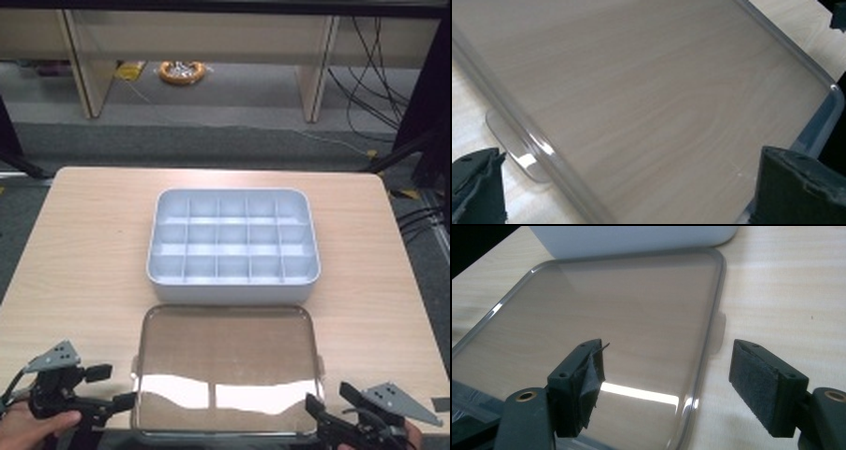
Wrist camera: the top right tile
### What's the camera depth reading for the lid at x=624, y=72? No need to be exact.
217 millimetres

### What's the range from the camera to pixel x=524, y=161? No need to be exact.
143 millimetres

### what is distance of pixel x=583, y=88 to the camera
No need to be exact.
189 millimetres

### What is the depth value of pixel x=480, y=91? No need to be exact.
152 millimetres

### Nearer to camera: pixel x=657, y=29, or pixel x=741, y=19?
pixel x=657, y=29

